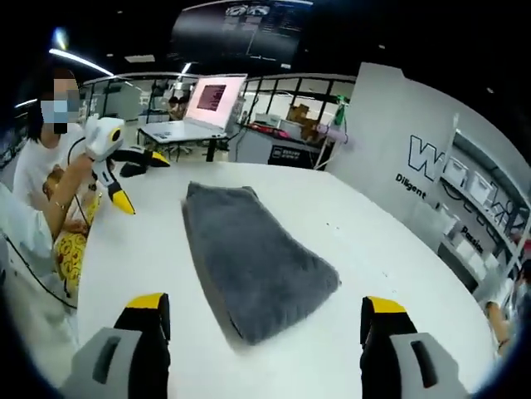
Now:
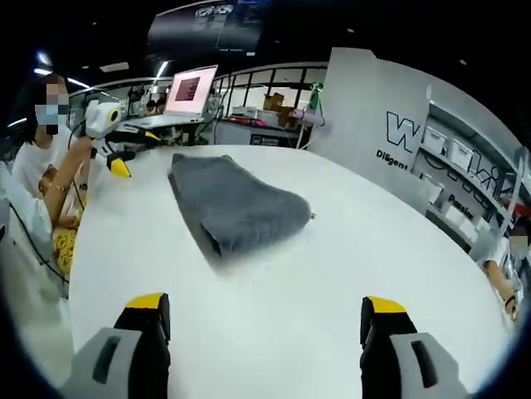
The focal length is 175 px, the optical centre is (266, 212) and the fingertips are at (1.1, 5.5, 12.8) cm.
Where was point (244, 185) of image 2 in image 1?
[266, 237]
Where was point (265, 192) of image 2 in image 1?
[291, 250]
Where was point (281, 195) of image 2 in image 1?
[308, 259]
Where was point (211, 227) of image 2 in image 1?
[229, 306]
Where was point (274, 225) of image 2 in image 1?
[299, 305]
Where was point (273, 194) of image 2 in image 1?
[299, 255]
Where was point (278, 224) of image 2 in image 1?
[303, 304]
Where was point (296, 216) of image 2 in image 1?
[323, 289]
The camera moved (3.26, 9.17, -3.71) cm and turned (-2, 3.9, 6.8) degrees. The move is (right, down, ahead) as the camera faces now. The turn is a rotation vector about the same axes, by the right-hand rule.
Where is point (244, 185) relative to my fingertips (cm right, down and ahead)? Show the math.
Same point in image 1: (266, 237)
Lens distortion: small
Corrected for the turn = (266, 237) rotated by (2, -3.9, -6.8) degrees = (257, 231)
Disparity in y = 231 - 185 = 46 px
Pixels from centre = 231 - 212 = 19 px
Depth = (focal length * move down - pixels from centre * move ahead) / disparity = (175 * 9.17 - 19 * (-3.71)) / 46 = (1604.75 - (-70.49)) / 46 = 1675.24 / 46 = 36.4 cm
Right of the camera: about -4.7 cm
Down from the camera: about -5.5 cm
Offset = (right, down, depth) - fingertips = (-4.7, -5.5, 36.4) - (1.1, 5.5, 12.8) = (-5.8, -11.0, 23.6) cm
Between the fingers? no
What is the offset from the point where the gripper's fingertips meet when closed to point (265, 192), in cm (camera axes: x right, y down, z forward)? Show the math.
Same point in image 1: (291, 250)
Lens distortion: small
Corrected for the turn = (291, 250) rotated by (2, -3.9, -6.8) degrees = (283, 241)
Disparity in y = 241 - 192 = 49 px
Pixels from centre = 241 - 212 = 29 px
Depth = (focal length * move down - pixels from centre * move ahead) / disparity = (175 * 9.17 - 29 * (-3.71)) / 49 = (1604.75 - (-107.59)) / 49 = 1712.34 / 49 = 34.9 cm
Right of the camera = (x - centre x) * depth / focal length = (265 - 266) * 34.9 / 175 = -0.2 cm
Down from the camera = (y - centre y) * depth / focal length = (192 - 212) * 34.9 / 175 = -4.0 cm
Offset = (right, down, depth) - fingertips = (-0.2, -4.0, 34.9) - (1.1, 5.5, 12.8) = (-1.3, -9.5, 22.1) cm
Between the fingers? no
